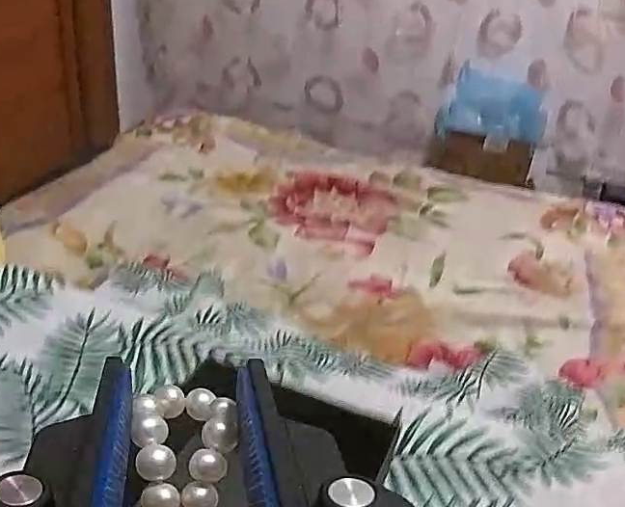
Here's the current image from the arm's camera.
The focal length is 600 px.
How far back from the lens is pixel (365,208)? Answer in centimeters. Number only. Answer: 127.5
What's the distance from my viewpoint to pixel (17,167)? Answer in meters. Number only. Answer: 1.213
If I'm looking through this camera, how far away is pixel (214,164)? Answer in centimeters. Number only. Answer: 137.6
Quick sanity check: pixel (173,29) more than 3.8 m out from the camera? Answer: no
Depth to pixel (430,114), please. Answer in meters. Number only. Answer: 2.115
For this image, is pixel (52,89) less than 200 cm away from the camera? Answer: yes
